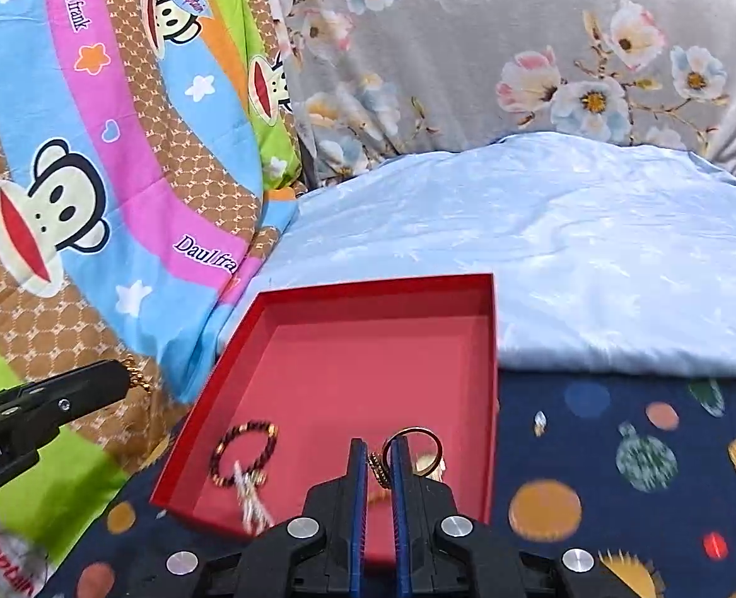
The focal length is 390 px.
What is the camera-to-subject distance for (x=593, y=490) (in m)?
0.211

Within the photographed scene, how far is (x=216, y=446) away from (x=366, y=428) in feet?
0.453

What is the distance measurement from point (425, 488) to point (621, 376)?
11.64 inches

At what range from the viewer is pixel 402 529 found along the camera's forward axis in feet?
0.249

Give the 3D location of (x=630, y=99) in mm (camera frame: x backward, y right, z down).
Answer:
(-735, 648, -538)

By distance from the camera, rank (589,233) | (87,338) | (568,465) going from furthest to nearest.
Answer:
1. (589,233)
2. (87,338)
3. (568,465)

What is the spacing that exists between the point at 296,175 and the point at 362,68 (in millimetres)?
357

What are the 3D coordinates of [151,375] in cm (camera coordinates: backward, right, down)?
(-40.0, -25.4, 8.1)

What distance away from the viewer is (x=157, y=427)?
369 millimetres

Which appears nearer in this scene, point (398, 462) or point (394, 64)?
point (398, 462)

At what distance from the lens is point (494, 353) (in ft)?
0.844

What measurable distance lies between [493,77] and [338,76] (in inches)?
16.22

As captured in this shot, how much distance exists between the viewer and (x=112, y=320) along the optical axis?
0.428 metres

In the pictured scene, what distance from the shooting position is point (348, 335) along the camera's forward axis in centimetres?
38.5

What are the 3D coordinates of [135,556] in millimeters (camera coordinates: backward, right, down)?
(-231, -200, 206)

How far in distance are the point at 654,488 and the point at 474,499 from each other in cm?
13.5

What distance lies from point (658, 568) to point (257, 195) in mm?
754

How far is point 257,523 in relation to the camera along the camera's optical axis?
0.239 metres

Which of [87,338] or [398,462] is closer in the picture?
[398,462]

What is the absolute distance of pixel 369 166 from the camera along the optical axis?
1132 mm

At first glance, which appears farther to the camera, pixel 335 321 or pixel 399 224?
pixel 399 224

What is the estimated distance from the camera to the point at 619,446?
236 mm

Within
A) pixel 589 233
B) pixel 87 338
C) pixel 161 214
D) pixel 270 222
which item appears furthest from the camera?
pixel 270 222
